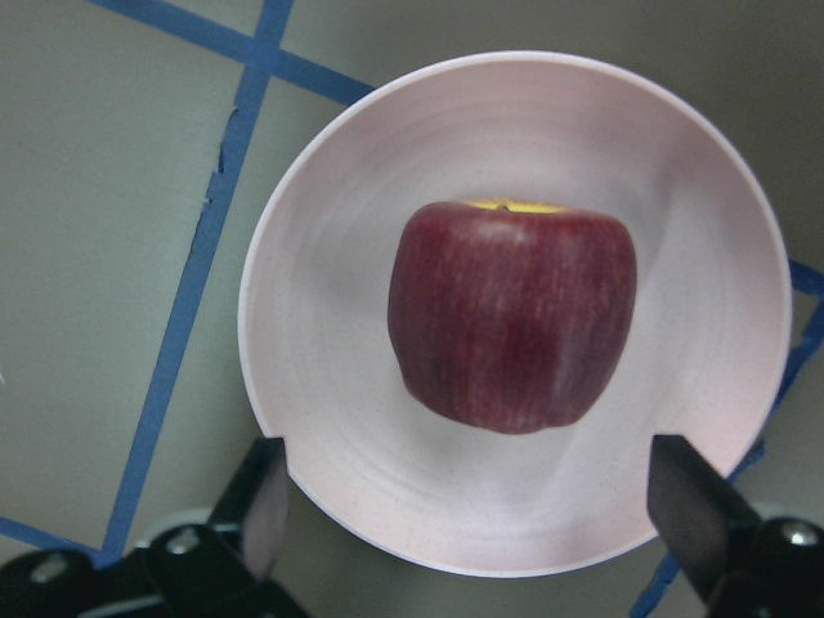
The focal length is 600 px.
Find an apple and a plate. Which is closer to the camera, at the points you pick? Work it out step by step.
Apple: pixel (513, 292), depth ≈ 15.7 cm
Plate: pixel (528, 125), depth ≈ 21.1 cm
Compare the depths: 15.7 < 21.1
Closer: apple
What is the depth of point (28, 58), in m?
0.22
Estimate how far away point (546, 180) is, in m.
0.22
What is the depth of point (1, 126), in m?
0.23
